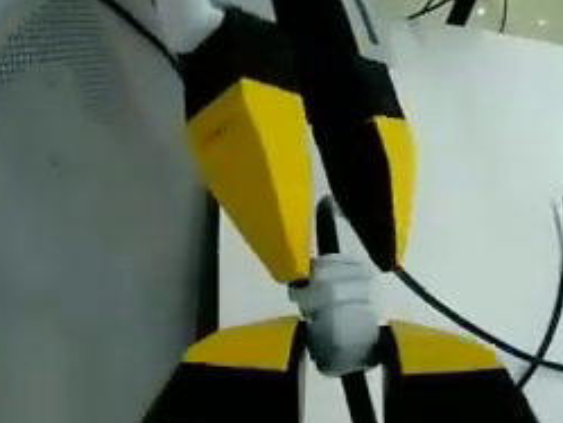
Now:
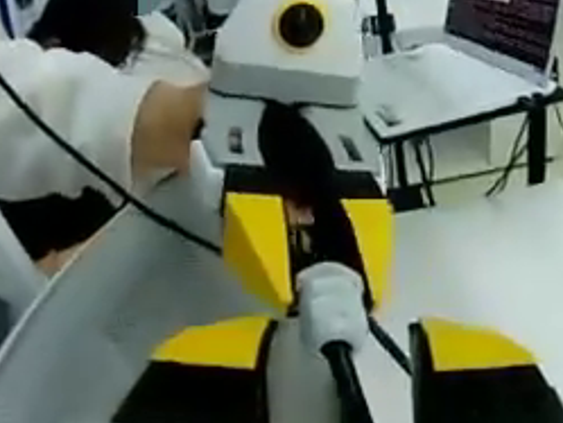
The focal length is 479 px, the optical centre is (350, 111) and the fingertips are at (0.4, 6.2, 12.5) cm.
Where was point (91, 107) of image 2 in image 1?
out of view
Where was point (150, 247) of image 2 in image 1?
out of view
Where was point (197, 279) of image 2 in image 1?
[90, 34]
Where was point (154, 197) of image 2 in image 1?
out of view
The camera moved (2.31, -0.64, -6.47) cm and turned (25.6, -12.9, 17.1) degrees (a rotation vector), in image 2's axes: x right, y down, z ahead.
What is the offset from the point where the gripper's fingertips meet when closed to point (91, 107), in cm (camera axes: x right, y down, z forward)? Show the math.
Match in image 1: out of view, so can't triangulate
Estimated depth ≈ 30.3 cm
Right of the camera ≈ -18.3 cm
Down from the camera ≈ -0.3 cm
From the fingertips = (right, down, depth) - fingertips = (-18.3, -0.3, 30.3) - (0.4, 6.2, 12.5) = (-18.7, -6.5, 17.8) cm
Would the fingertips close on that exact spot? no
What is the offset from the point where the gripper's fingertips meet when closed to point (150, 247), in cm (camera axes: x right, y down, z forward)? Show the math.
Match in image 1: out of view, so can't triangulate
Estimated depth ≈ 29.1 cm
Right of the camera ≈ -13.4 cm
Down from the camera ≈ 9.1 cm
From the fingertips = (right, down, depth) - fingertips = (-13.4, 9.1, 29.1) - (0.4, 6.2, 12.5) = (-13.8, 2.9, 16.6) cm
Would the fingertips close on that exact spot? no
